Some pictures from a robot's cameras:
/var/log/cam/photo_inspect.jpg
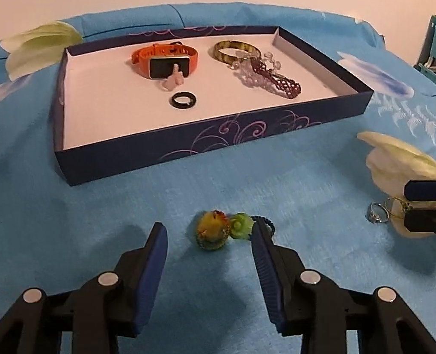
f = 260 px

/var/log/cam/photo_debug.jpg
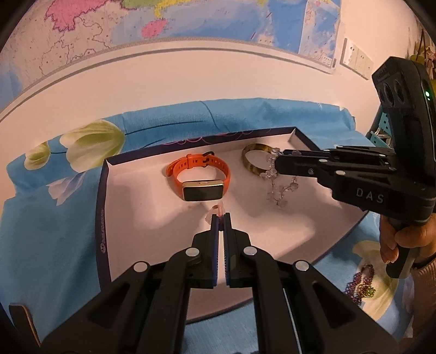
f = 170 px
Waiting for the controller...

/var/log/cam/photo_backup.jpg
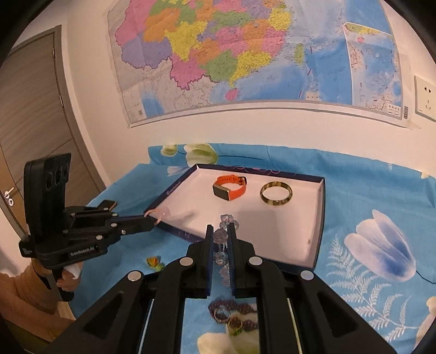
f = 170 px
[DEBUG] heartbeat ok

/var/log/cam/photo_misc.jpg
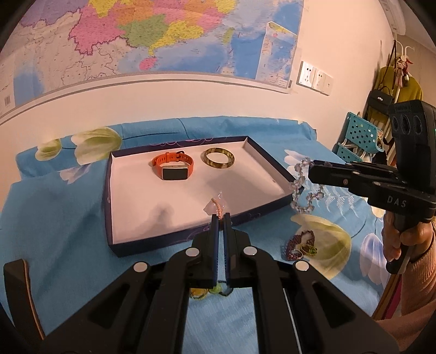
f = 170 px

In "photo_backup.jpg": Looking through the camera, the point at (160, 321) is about four centimetres away.
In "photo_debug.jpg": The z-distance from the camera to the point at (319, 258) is twelve centimetres.
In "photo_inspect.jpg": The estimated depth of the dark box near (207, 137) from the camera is eighteen centimetres.
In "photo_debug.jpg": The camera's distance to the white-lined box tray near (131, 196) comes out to seventeen centimetres.
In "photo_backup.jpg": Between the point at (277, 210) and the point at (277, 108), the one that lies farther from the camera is the point at (277, 108).
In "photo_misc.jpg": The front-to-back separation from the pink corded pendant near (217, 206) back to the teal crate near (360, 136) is fifty-seven centimetres.
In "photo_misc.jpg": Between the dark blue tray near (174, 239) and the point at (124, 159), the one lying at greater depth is the point at (124, 159).
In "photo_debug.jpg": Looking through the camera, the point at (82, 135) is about twenty centimetres away.
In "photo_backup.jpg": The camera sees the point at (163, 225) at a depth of twenty-seven centimetres.
